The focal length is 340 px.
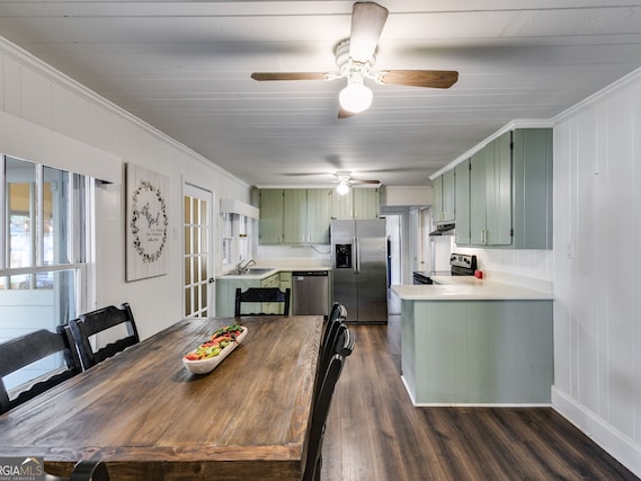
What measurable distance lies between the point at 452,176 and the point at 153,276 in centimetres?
339

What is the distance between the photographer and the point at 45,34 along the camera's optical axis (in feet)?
5.05

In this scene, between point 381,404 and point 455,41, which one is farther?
point 381,404

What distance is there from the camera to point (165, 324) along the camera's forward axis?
301 cm

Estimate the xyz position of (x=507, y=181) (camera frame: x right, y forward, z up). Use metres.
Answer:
(1.57, 2.79, 0.49)

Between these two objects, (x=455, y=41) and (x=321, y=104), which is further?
(x=321, y=104)

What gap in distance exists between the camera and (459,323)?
2.69 metres

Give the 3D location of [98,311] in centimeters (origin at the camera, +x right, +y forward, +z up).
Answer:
(-119, 187, -38)

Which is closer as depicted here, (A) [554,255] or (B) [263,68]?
(B) [263,68]

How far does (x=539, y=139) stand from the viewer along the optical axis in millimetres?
2657

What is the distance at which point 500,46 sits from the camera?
5.19 ft

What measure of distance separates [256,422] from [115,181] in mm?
1905

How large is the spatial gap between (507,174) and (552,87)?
86 cm

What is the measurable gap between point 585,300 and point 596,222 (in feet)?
1.80

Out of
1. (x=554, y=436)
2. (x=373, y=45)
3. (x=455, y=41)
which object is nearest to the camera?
(x=373, y=45)

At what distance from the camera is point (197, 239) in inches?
150

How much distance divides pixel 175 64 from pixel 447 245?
14.3ft

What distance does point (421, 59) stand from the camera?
172 cm

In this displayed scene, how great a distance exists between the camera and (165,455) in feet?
2.98

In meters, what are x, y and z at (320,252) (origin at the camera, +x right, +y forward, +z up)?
(0.01, 5.96, -0.22)

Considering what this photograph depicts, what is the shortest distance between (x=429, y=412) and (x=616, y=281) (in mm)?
1567

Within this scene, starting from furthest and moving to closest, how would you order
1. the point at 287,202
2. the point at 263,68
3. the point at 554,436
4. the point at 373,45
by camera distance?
1. the point at 287,202
2. the point at 554,436
3. the point at 263,68
4. the point at 373,45

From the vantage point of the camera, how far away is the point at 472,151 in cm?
348
